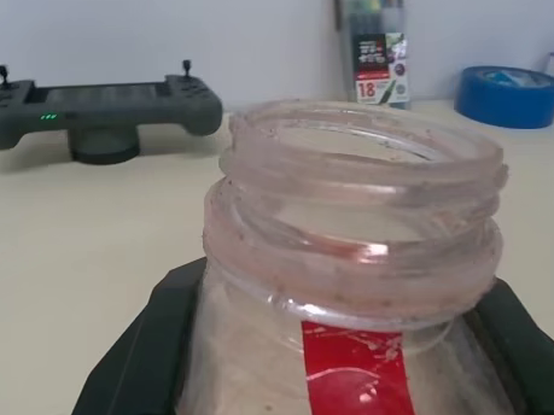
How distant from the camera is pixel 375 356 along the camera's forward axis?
6.4cm

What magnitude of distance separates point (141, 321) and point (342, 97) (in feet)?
1.894

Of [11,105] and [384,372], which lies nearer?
[384,372]

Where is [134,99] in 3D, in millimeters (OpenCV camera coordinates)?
(-130, -99, 441)

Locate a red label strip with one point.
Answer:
[361, 413]

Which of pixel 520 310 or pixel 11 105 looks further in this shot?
pixel 11 105

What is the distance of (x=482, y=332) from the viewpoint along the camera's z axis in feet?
0.221

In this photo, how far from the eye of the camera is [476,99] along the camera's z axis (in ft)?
1.929

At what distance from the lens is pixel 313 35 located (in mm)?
571

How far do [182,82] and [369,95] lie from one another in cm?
20.5

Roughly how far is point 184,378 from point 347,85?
52.2 cm

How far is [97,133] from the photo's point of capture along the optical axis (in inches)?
16.95

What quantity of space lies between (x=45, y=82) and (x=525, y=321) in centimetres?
53.8

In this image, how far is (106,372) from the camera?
6.5cm

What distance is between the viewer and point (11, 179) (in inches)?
16.24

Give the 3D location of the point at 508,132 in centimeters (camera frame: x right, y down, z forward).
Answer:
(27.4, -8.9, 56.2)

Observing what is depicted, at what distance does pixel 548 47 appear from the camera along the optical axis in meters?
0.675
